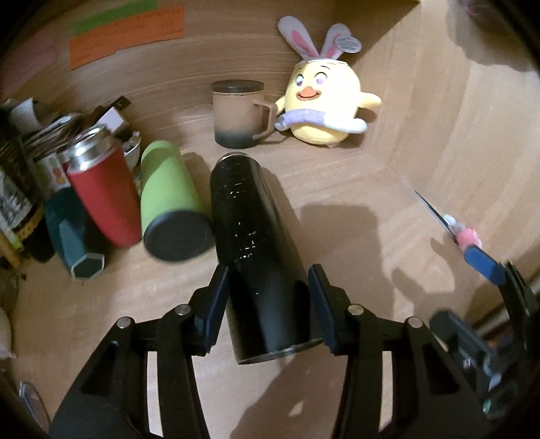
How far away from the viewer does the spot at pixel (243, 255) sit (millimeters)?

127 mm.

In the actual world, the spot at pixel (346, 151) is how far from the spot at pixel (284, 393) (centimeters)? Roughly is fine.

41 cm.

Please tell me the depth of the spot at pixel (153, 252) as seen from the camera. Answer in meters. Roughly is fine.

0.16 m.

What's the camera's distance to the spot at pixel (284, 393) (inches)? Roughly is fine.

4 in.

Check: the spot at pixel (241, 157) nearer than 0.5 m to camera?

Yes.

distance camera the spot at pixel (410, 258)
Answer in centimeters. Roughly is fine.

21 cm.

